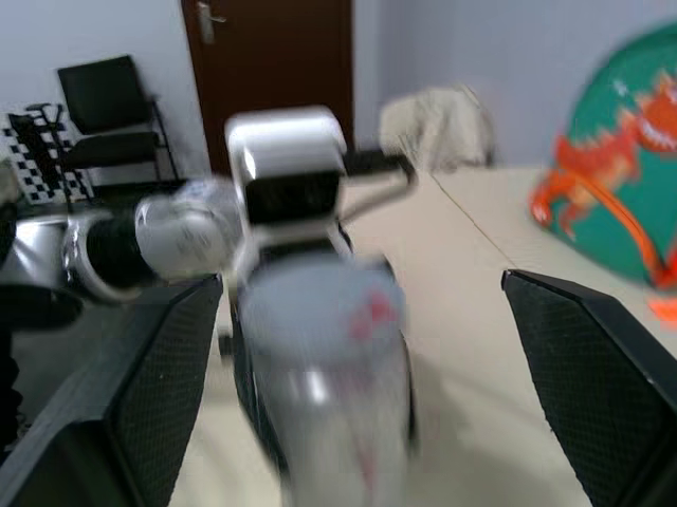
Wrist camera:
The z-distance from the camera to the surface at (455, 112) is 1.10 m.
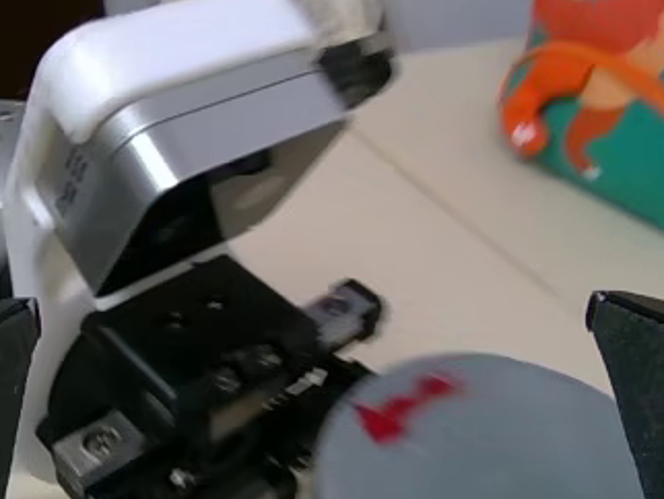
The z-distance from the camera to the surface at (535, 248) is 0.45 m.
